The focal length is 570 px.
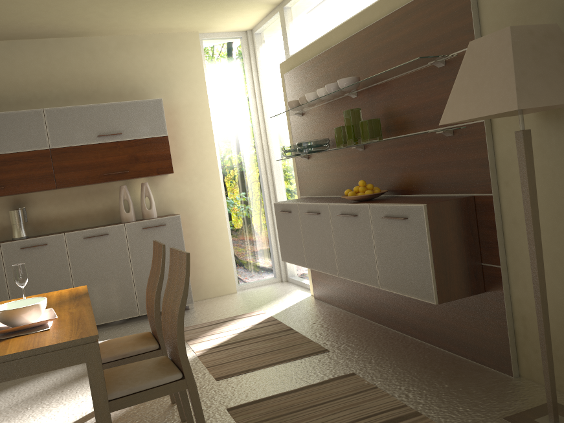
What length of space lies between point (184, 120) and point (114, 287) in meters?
1.97

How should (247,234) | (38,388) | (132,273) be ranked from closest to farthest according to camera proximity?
(38,388), (132,273), (247,234)

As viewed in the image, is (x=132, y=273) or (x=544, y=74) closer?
(x=544, y=74)

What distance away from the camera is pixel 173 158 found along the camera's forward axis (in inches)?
250

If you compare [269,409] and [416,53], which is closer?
[269,409]

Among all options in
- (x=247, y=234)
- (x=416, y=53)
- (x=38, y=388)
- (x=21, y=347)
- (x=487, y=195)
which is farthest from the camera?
(x=247, y=234)

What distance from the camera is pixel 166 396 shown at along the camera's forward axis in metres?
3.69

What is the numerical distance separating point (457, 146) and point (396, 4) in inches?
43.4

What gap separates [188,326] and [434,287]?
2855 millimetres

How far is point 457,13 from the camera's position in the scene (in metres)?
3.19

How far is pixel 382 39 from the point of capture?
12.9ft

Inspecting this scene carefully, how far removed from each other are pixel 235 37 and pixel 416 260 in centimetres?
430

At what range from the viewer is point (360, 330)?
4.54m

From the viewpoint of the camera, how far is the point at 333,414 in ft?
10.1

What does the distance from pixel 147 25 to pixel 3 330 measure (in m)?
4.24

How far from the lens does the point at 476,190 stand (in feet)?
10.7

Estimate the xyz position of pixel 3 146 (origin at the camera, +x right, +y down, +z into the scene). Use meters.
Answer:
(-2.64, -0.62, 5.45)

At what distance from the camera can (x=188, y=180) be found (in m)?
6.42

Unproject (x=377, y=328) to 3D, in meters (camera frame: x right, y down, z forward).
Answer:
(0.75, 0.92, 4.52)

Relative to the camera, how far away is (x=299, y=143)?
15.7 feet

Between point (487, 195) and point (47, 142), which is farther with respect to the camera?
point (47, 142)

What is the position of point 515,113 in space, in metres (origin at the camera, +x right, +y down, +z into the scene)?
(1.14, -0.48, 2.81)

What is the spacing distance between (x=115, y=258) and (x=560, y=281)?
4278mm
